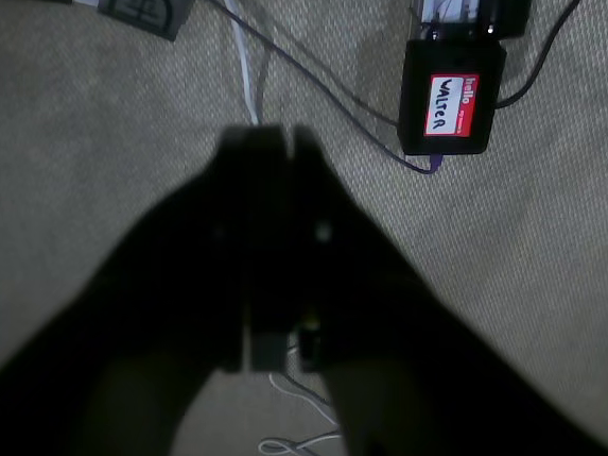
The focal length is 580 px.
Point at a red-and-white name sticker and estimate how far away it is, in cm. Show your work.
Location: (450, 102)
Endpoints: (447, 136), (455, 74)
Size in the image = sqrt((455 - 447)^2 + (136 - 74)^2) = 63 px
True size ≈ 6.9 cm
Depth = focal length * true size / size in the image = 580 * 6.9 / 63 = 63.5 cm
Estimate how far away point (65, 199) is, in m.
0.763
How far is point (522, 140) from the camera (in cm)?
69.3
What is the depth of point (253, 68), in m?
0.672
